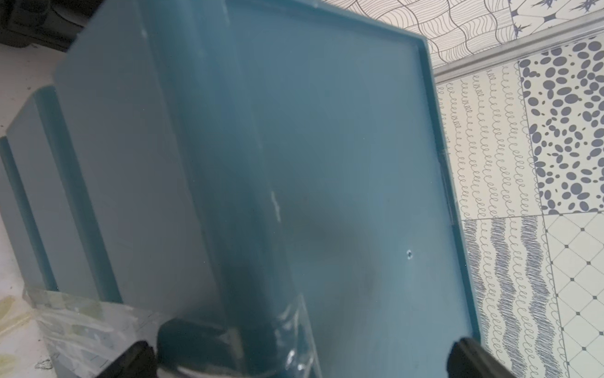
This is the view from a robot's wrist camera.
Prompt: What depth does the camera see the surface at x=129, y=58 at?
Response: approx. 71 millimeters

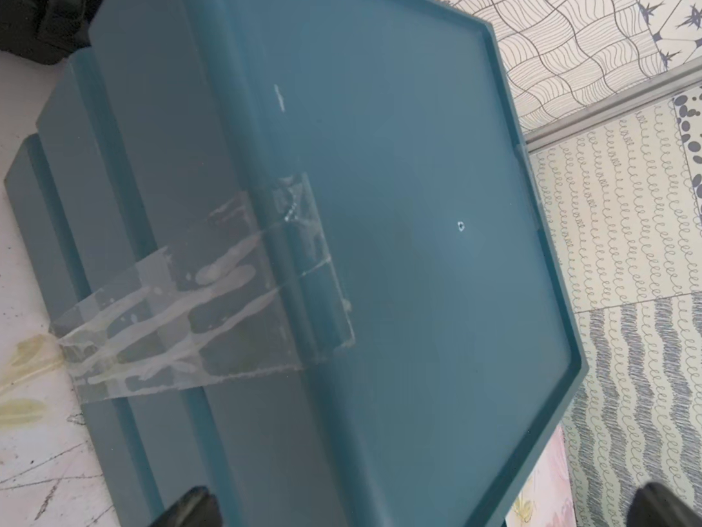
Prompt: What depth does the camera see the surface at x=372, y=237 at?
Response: approx. 143 millimeters

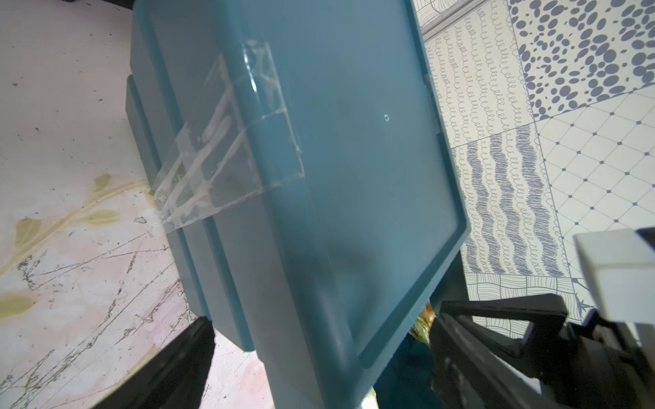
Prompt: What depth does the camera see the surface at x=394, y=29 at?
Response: approx. 167 millimeters

